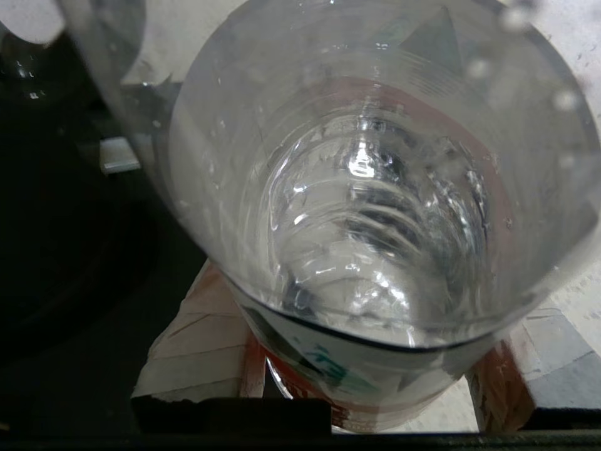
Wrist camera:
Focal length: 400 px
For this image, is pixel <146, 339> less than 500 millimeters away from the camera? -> yes
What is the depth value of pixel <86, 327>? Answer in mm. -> 211 millimeters
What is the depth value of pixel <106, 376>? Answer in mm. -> 199 millimeters
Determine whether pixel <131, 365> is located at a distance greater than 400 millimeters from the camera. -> no
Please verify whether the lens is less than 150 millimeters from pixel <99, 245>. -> no
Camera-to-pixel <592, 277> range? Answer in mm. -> 197 millimeters
